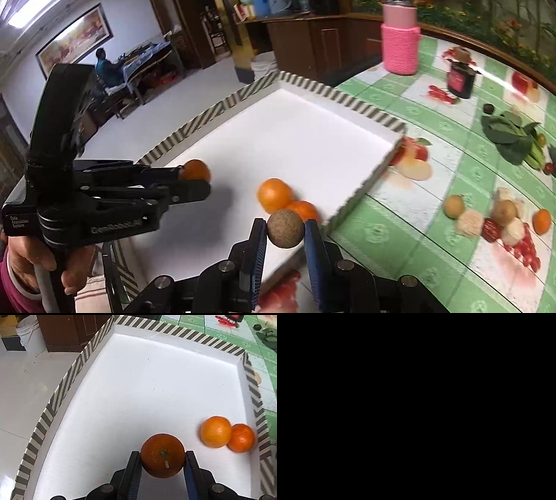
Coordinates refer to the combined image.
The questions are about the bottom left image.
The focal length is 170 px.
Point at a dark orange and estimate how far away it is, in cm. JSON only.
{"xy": [162, 459], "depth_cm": 10.6}
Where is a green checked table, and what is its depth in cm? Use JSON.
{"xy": [275, 369], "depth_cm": 29.4}
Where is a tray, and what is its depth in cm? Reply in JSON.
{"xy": [143, 374], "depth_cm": 21.8}
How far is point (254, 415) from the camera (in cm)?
19.3
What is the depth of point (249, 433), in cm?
16.7
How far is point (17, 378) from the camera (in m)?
1.14
